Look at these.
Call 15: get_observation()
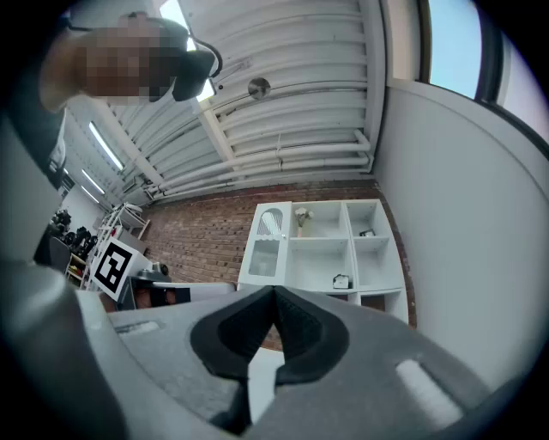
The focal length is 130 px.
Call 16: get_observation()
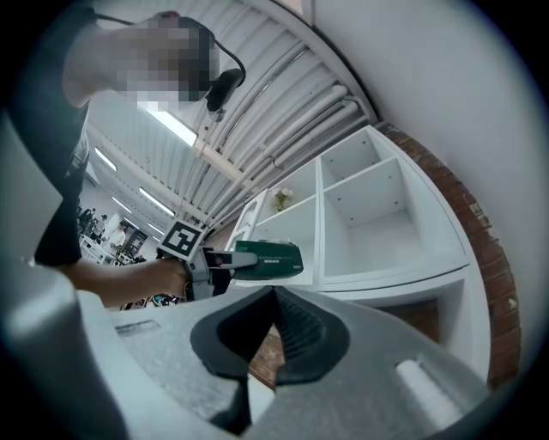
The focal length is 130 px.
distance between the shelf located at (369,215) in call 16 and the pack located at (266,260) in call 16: 0.5 meters
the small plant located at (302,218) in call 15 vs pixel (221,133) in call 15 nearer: The small plant located at (302,218) in call 15
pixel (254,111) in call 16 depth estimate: 1.3 meters
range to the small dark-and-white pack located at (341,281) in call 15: 0.7 meters
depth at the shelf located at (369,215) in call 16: 0.5 meters
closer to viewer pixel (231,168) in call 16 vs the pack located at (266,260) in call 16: The pack located at (266,260) in call 16
